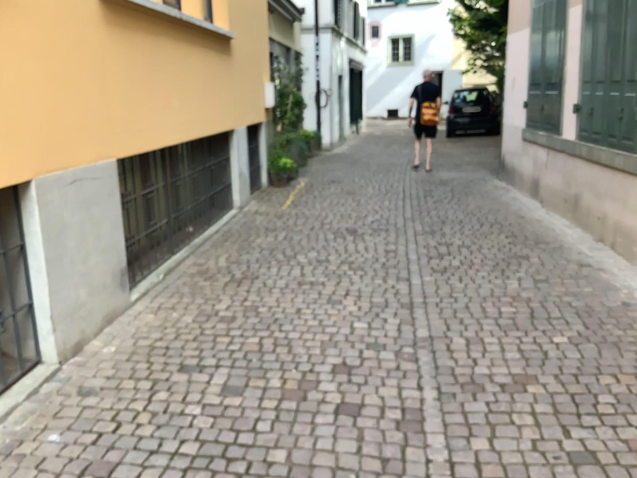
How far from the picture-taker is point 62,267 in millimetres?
3355

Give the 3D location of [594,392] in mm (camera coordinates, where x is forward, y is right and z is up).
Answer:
(2969, 1337, -744)

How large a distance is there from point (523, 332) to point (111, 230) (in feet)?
8.72

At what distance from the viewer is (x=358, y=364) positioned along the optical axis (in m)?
3.38

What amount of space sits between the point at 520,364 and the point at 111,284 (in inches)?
99.5

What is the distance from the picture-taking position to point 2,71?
9.26ft

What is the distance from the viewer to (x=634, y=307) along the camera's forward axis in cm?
408

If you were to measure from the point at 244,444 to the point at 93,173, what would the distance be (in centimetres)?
194

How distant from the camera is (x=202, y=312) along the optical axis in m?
4.13

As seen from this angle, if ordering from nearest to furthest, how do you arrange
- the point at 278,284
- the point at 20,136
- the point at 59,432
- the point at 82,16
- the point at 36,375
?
the point at 59,432, the point at 20,136, the point at 36,375, the point at 82,16, the point at 278,284

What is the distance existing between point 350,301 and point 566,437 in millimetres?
1955

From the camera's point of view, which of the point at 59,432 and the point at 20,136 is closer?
the point at 59,432

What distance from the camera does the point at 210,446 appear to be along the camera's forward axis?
2608mm

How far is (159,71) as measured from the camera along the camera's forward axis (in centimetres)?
484

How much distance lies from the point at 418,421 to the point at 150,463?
1.18 m

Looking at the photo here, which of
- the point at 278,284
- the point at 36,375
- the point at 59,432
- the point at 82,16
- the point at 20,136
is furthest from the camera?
the point at 278,284

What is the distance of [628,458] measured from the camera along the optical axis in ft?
8.09

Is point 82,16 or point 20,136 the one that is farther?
point 82,16

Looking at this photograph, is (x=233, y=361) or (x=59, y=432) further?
(x=233, y=361)

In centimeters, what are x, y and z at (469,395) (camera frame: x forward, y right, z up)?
(302, 74, -77)

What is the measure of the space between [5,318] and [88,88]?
55.8 inches

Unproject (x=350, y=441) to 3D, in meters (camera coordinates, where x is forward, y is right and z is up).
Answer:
(2.65, 0.14, -0.87)

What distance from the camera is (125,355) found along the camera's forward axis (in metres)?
3.48
